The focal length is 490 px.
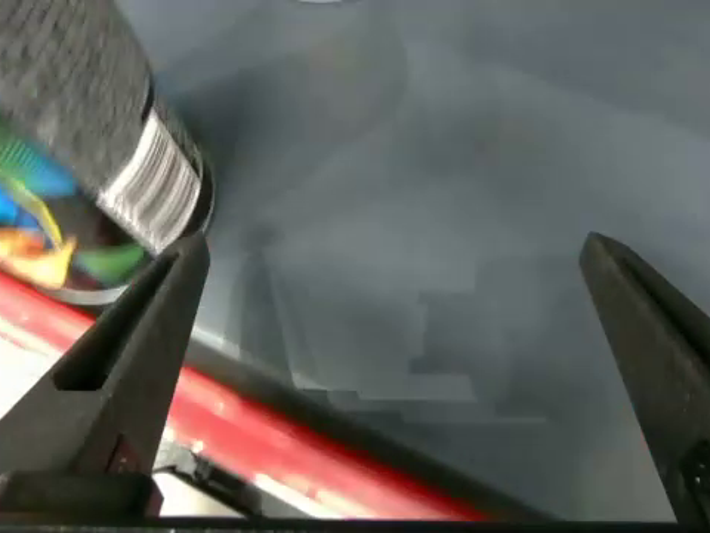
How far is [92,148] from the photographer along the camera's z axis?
4.17 inches

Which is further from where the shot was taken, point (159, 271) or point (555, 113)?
point (555, 113)

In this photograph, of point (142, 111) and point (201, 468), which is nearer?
point (142, 111)

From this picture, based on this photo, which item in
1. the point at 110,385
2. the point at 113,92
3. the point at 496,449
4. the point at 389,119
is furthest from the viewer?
the point at 389,119

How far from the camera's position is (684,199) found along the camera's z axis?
0.159 metres

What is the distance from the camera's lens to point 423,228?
15.4 centimetres

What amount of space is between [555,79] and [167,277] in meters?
0.154

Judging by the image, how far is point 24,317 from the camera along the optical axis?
0.481 ft

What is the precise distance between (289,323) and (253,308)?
12 mm

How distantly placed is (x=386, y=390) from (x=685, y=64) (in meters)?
0.167

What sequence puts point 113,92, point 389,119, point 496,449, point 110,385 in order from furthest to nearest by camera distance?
point 389,119 → point 496,449 → point 113,92 → point 110,385

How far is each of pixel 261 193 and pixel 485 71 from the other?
9.5 centimetres

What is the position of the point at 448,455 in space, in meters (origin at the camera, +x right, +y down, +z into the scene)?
(0.025, 0.050, 0.129)

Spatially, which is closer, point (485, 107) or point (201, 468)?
point (201, 468)

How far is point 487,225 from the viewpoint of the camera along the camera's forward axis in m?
0.155

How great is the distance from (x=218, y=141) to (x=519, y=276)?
4.30 inches

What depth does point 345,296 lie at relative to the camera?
0.476 feet

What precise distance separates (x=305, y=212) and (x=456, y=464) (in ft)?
0.283

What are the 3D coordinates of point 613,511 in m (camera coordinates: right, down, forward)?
(0.066, 0.063, 0.123)

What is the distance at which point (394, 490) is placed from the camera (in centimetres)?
12.6

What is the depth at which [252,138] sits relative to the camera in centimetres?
16.7

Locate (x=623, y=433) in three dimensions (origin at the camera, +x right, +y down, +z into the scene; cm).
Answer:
(7.3, 4.5, 13.1)

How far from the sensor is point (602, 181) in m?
0.162
